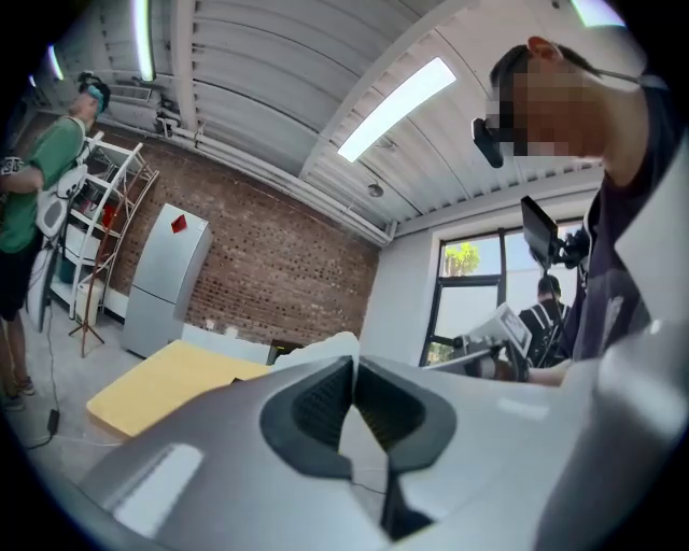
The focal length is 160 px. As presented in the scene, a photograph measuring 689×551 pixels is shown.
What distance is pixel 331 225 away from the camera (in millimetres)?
2555

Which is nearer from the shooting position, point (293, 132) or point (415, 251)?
point (293, 132)

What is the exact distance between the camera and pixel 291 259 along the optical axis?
2182 millimetres

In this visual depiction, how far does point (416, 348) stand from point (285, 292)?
73.76 inches

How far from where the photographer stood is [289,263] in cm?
216.6

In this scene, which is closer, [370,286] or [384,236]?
[384,236]

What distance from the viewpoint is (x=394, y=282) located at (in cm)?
256.6

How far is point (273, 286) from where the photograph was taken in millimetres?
2035

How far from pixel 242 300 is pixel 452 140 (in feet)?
9.583

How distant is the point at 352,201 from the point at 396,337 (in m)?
2.203

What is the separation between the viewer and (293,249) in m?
2.207

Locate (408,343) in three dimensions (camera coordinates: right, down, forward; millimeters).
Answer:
(788, 913, 1988)

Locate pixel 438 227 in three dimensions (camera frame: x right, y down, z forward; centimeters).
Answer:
(132.3, -70.3, 217.3)

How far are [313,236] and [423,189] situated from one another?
5.519 feet

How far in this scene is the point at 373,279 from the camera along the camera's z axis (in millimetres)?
2956

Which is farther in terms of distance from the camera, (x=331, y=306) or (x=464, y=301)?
(x=331, y=306)

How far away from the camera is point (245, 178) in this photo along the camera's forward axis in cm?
186.5

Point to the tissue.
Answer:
(322,348)
